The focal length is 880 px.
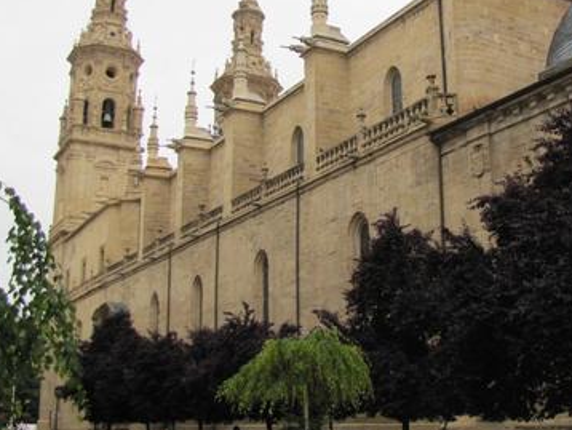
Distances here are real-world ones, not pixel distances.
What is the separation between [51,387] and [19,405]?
65.9 metres

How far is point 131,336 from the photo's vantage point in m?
40.6

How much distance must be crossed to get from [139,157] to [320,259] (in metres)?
45.3

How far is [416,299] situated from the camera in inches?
721

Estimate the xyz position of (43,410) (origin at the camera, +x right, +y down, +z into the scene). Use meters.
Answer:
(-18.88, 15.22, 72.13)

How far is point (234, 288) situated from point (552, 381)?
2577 centimetres

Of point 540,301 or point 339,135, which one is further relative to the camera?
point 339,135

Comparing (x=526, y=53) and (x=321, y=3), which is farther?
(x=321, y=3)

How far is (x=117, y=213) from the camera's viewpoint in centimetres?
6019

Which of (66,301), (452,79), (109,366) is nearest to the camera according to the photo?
(66,301)

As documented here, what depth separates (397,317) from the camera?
64.6 feet

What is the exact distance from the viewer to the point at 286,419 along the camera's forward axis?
1327cm

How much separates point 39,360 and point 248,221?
3159 centimetres

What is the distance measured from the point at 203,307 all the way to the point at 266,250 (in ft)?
24.3

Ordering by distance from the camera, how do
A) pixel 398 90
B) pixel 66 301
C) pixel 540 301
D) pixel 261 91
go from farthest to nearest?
pixel 261 91 > pixel 398 90 > pixel 540 301 > pixel 66 301

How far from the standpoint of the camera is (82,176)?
72.1m

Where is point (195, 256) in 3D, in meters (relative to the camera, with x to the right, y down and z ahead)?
(-4.42, 2.02, 44.22)

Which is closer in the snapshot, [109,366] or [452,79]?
[452,79]

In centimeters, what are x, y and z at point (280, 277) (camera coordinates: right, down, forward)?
(-19, 242, 3466)

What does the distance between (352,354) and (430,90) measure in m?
14.3

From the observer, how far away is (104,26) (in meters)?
73.8

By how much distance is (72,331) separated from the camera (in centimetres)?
670

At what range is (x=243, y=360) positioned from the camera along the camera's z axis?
28226mm
